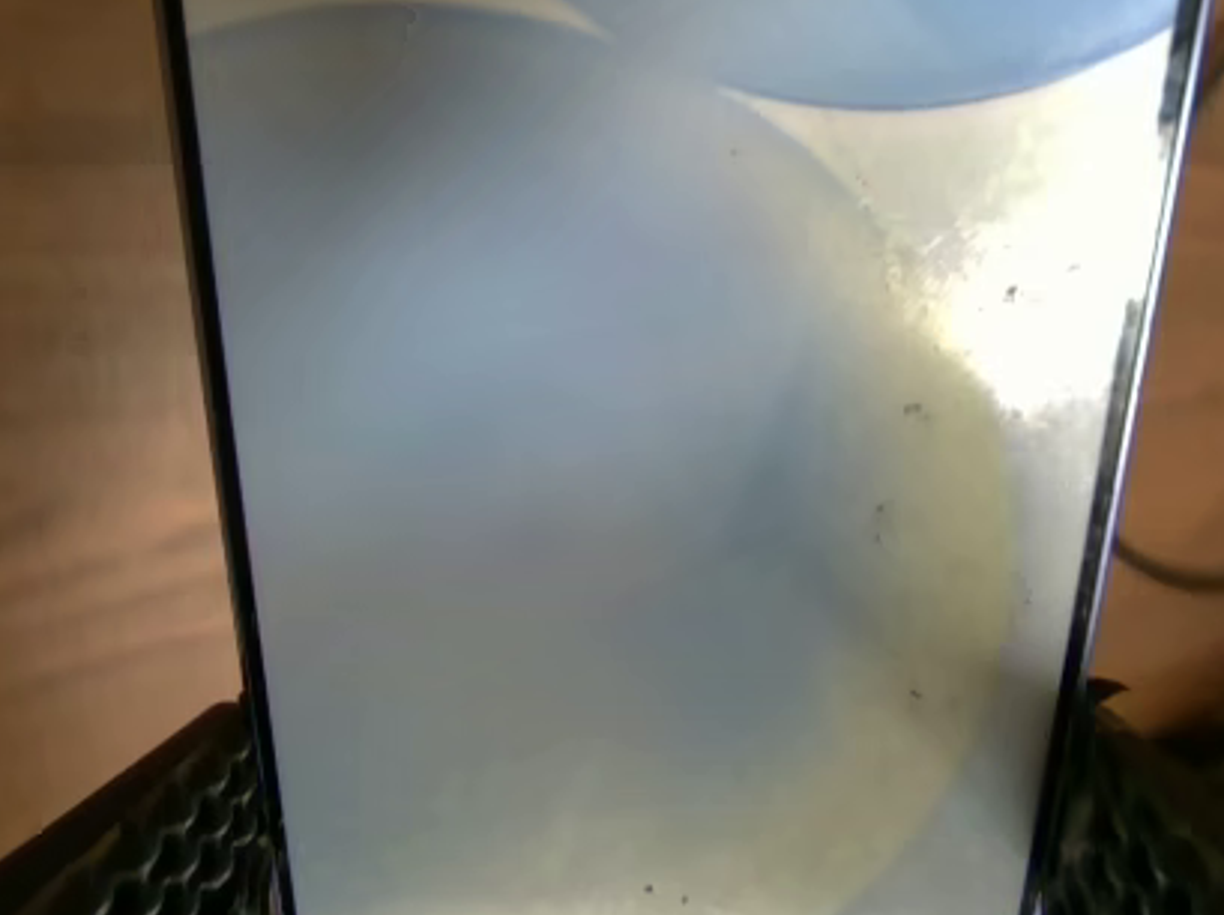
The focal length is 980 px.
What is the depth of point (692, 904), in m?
0.096
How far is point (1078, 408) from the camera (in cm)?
8.1
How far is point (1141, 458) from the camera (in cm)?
32.0
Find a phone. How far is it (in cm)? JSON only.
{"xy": [680, 159], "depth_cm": 7.5}
